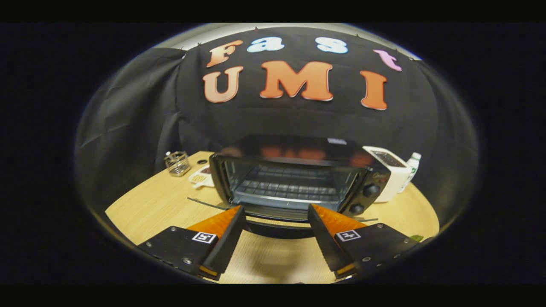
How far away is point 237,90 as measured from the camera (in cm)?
62.3

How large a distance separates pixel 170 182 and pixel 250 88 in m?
0.651

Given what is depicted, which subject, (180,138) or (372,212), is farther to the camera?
(180,138)

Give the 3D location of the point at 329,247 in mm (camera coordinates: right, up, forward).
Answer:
(38, -74, 77)

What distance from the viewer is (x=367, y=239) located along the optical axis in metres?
0.063

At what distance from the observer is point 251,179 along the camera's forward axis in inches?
17.29

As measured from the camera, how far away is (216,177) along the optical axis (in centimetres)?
31.0

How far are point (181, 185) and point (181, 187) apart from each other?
0.022 meters

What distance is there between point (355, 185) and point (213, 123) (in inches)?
32.16

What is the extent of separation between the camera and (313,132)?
647 mm

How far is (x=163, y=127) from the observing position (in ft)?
2.551

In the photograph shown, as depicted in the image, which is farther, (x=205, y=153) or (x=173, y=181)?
(x=205, y=153)

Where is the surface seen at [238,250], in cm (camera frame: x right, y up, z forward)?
(-9.0, -25.0, 25.4)

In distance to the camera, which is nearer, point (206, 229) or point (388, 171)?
point (206, 229)

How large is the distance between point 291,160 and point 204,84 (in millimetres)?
788

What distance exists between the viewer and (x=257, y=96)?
618 millimetres

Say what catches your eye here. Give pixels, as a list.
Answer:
- bare wire rack (286, 185)
- small clear glass container (177, 163)
- white bottle (413, 164)
- wooden table (153, 208)
- white appliance (393, 169)
- black toaster oven (294, 170)

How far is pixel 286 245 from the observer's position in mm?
268
